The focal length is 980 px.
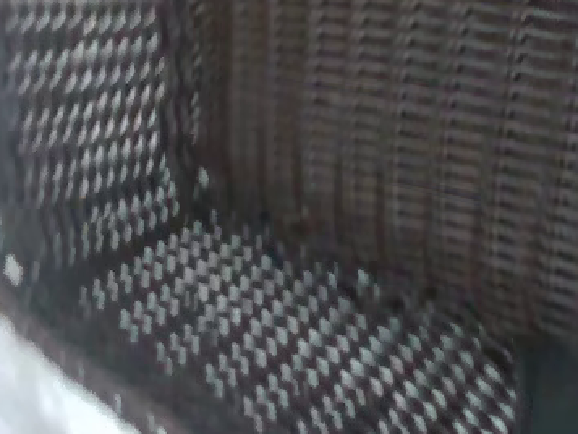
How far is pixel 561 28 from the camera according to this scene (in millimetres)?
286

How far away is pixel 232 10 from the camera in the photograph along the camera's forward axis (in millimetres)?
379

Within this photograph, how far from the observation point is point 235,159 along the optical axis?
0.395 m

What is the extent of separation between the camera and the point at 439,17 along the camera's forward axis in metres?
0.314

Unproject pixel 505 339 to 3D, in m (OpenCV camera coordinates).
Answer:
(0.073, 0.041, 0.328)

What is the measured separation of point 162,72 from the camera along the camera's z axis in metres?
0.390

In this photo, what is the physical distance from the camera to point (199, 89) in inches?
15.61

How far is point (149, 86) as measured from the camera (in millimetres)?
389

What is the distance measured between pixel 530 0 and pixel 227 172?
0.153 m

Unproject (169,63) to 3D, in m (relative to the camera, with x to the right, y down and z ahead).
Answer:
(-0.047, -0.060, 0.390)

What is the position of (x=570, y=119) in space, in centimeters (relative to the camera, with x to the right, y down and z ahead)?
(8.5, -2.9, 29.1)

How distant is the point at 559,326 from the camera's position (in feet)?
1.022

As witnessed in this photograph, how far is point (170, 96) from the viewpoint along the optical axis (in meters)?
0.395

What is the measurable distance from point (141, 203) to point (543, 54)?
0.179m
